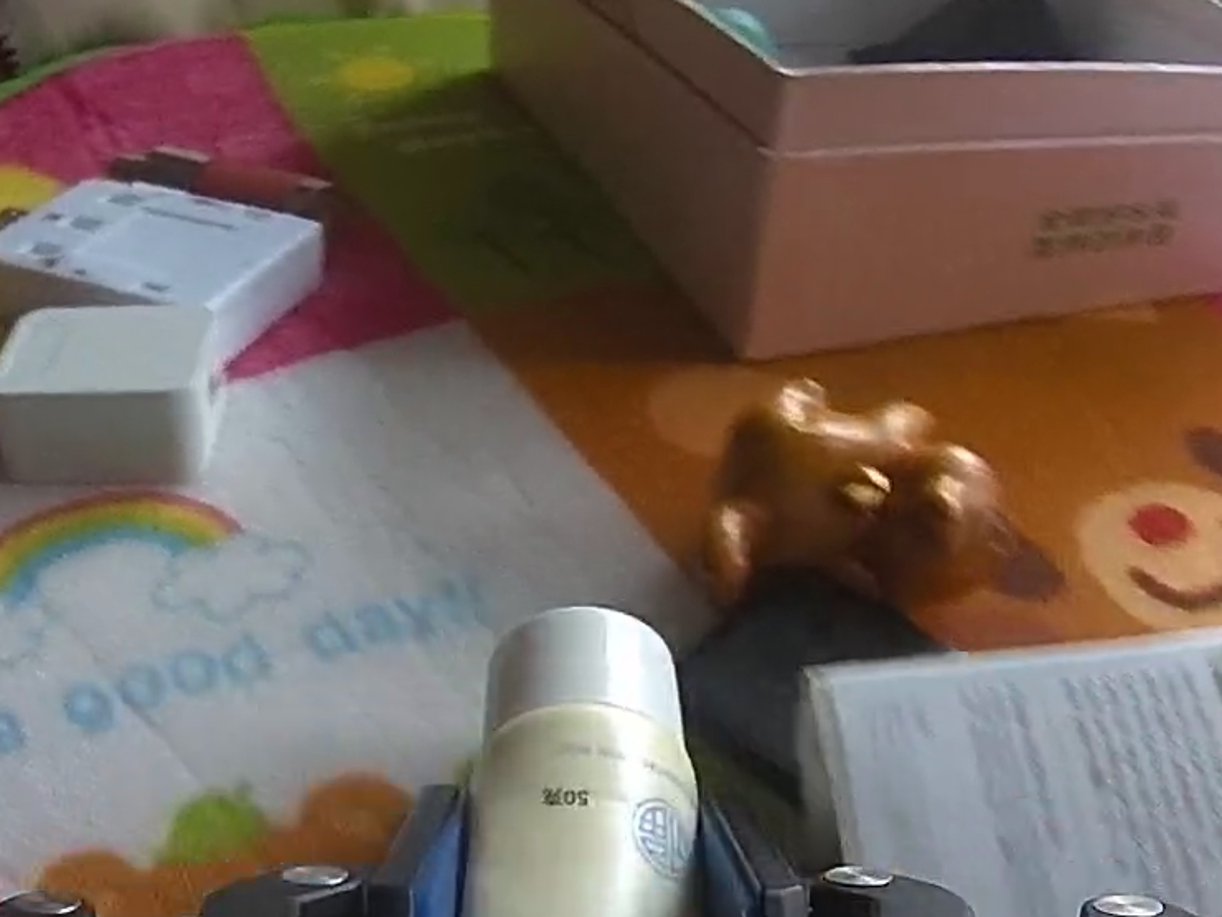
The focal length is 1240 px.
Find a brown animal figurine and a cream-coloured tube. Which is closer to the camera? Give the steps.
Brown animal figurine: at (846, 479), depth ≈ 19.7 cm
Cream-coloured tube: at (574, 858), depth ≈ 11.8 cm
Compare the depths: 11.8 < 19.7
Answer: cream-coloured tube
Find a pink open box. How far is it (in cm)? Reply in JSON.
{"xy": [904, 165], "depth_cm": 24.7}
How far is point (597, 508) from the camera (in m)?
0.232
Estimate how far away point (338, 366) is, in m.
0.264
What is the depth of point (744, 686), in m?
0.189
